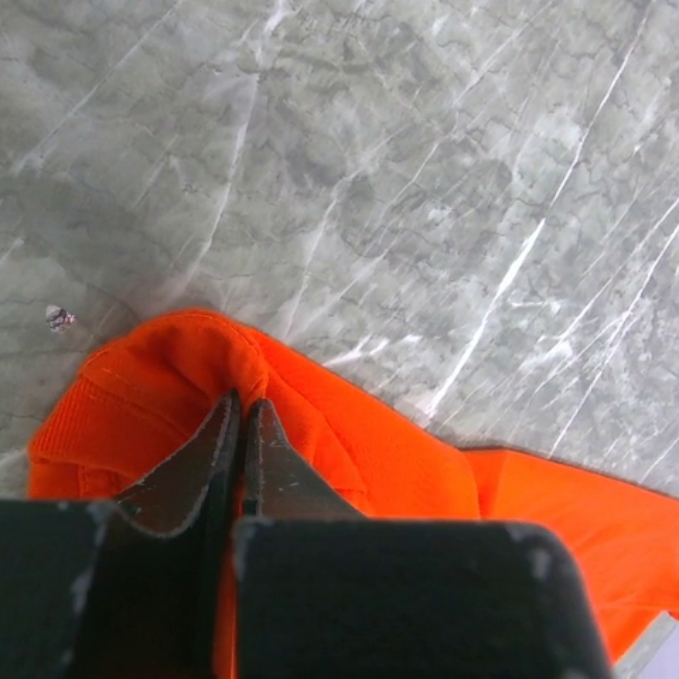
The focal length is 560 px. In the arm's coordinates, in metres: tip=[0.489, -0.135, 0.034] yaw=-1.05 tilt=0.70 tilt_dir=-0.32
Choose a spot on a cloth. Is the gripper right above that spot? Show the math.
Cloth: pixel (642, 545)
Going straight down, the gripper lands at: (220, 381)
Error right in the picture ≈ 0.342 m
Error up in the picture ≈ -0.234 m
Picture right, in the arm's axes = (cos(yaw), sin(yaw)) = (cos(-1.05), sin(-1.05)) = (0.498, -0.867)
Picture up, in the arm's axes = (-sin(yaw), cos(yaw)) = (0.867, 0.498)
Move = error right × picture right + error up × picture up = 0.342 × (0.498, -0.867) + (-0.234) × (0.867, 0.498) = (-0.033, -0.413) m
New position = tip + move = (0.489, -0.135) + (-0.033, -0.413) = (0.456, -0.548) m
Distance to move = √((-0.033)² + (-0.413)²) = 0.414 m
Lined up (within 0.02 m)? 0.414 ≥ 0.02, so no
